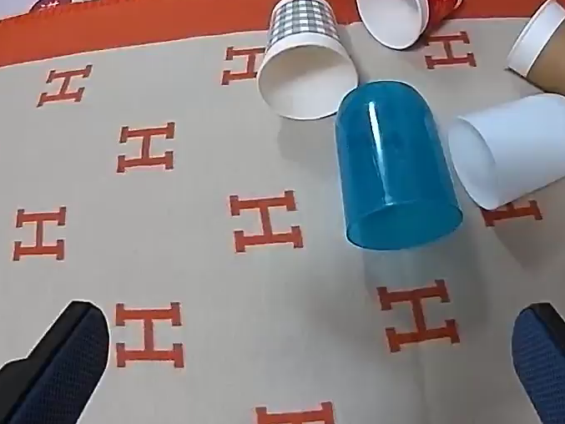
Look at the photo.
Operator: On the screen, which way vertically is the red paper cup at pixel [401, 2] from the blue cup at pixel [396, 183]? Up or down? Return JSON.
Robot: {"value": "up"}
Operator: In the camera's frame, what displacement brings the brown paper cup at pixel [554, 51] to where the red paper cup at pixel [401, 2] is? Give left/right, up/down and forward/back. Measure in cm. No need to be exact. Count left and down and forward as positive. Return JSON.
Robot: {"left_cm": 12, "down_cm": -5, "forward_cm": 4}
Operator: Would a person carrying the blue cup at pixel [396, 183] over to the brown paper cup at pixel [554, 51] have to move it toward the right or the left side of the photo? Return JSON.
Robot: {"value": "right"}
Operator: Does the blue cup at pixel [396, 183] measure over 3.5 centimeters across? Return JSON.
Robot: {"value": true}
